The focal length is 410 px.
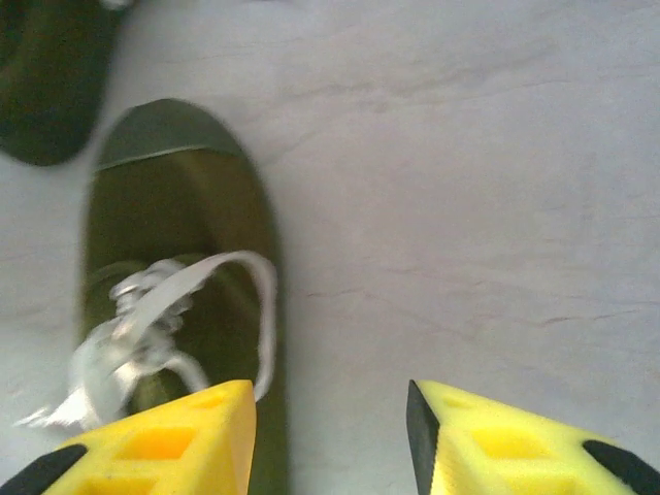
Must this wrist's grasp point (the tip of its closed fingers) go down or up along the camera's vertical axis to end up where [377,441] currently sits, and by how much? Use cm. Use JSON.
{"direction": "down", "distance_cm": 5.7}

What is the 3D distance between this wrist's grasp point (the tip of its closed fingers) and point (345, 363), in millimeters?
113

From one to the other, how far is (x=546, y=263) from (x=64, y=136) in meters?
0.28

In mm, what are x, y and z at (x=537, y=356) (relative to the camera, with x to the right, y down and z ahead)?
(100, 50, 188)

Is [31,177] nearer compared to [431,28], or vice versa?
[431,28]

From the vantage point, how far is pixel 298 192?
9.04 inches

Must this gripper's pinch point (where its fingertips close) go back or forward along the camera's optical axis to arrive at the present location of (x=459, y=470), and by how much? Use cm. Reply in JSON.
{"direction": "back", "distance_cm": 3.3}

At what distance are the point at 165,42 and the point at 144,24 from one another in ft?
0.08

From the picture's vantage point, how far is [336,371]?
0.20 metres

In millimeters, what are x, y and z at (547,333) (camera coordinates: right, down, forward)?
(105, 40, 190)

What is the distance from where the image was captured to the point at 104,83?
0.27m

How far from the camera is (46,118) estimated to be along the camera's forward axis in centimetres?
22.9

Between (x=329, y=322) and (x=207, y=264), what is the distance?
81mm

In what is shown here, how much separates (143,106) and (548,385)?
245 millimetres

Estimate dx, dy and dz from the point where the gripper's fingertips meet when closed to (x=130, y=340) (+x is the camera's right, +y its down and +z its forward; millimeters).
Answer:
(-68, -4, 44)

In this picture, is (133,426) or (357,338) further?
(357,338)

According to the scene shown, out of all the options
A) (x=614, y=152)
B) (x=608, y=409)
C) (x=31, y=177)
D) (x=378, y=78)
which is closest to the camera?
(x=608, y=409)

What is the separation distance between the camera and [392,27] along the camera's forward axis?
9.61 inches

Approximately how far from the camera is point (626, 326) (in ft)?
0.61

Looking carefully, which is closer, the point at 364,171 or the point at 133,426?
the point at 133,426

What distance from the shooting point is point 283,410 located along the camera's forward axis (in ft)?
0.56

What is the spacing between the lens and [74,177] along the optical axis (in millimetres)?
260

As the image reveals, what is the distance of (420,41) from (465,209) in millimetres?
107

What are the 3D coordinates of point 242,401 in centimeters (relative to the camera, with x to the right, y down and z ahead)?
(-1.7, 3.1, 8.2)

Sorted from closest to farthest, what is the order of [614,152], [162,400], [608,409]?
[162,400]
[608,409]
[614,152]

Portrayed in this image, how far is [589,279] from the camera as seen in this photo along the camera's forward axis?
19.2 centimetres

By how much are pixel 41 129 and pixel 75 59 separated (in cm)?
4.6
